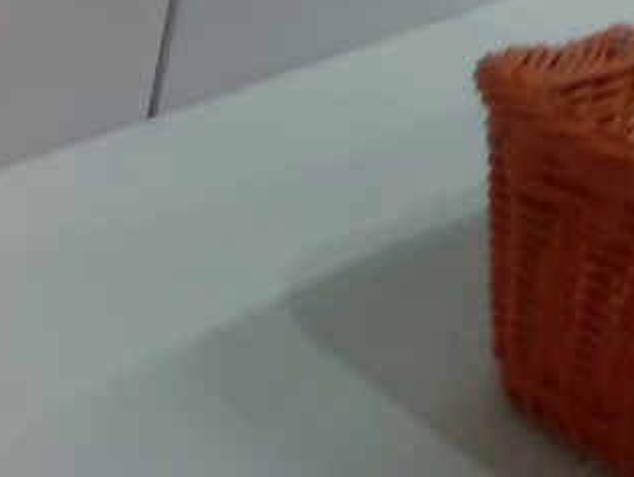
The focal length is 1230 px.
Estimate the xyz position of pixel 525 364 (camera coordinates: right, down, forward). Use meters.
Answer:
(0.067, 0.040, 0.393)

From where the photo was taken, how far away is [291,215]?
0.482 metres

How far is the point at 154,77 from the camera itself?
494mm

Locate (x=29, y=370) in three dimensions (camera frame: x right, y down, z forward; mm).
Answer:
(-88, 40, 371)

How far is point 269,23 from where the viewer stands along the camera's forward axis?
0.533 m

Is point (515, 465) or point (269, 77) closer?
point (515, 465)

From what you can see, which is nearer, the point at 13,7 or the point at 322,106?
the point at 13,7

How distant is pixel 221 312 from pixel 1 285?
2.90 inches

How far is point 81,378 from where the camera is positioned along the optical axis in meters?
0.373

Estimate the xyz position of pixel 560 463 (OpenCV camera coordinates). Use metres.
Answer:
(0.078, 0.073, 0.395)

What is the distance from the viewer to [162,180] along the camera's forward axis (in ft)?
1.573

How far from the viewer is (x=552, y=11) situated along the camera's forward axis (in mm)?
715

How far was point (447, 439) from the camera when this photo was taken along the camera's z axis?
391mm

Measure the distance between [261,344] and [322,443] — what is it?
0.049 metres

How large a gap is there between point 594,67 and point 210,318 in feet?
0.500

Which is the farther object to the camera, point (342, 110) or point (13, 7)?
point (342, 110)

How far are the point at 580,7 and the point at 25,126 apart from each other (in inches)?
15.45

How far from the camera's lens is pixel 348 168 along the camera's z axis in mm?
523

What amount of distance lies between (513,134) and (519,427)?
0.356 feet

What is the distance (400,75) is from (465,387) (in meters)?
0.230

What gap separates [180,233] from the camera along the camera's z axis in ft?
1.487
